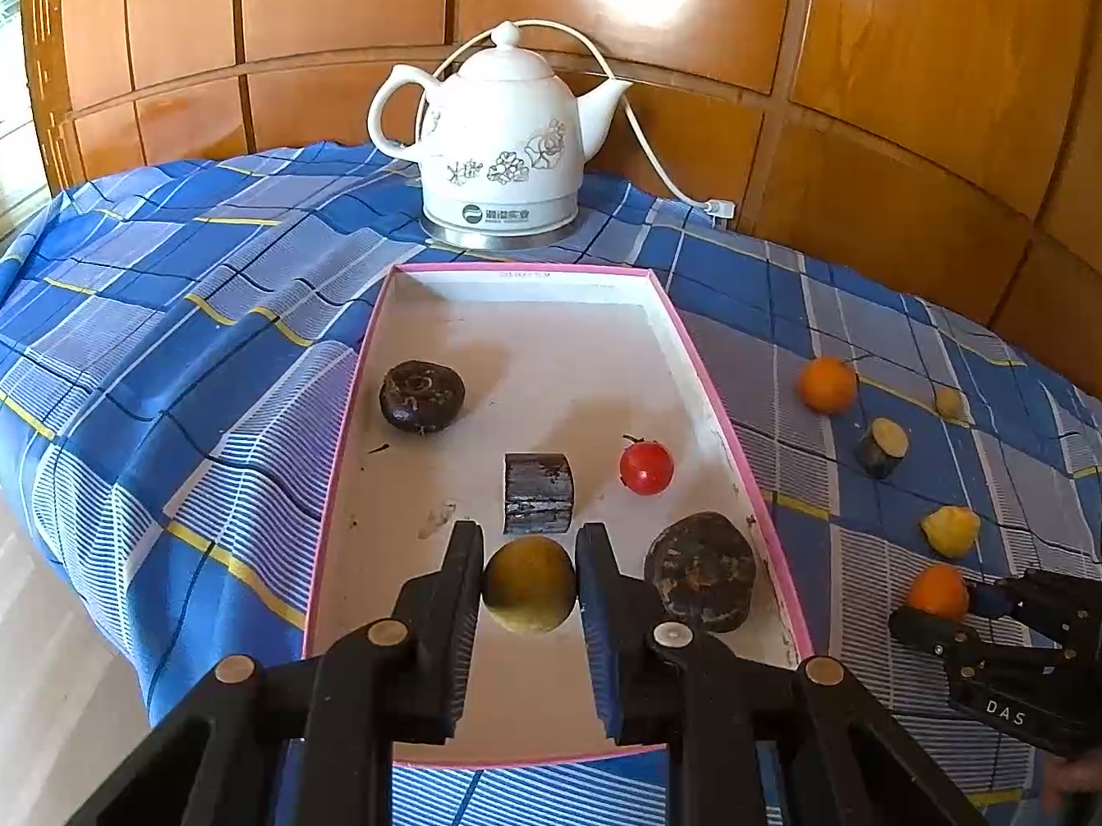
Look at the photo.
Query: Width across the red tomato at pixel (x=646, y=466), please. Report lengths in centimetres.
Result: About 2.8 cm.
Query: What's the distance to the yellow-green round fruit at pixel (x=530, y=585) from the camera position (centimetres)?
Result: About 10.2 cm.
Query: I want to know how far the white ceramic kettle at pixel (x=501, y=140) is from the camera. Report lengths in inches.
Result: About 14.4 in.
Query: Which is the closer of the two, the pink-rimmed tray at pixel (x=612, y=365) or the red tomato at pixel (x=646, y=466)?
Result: The red tomato.
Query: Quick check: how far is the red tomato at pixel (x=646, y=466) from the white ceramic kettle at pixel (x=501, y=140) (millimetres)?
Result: About 285 mm.
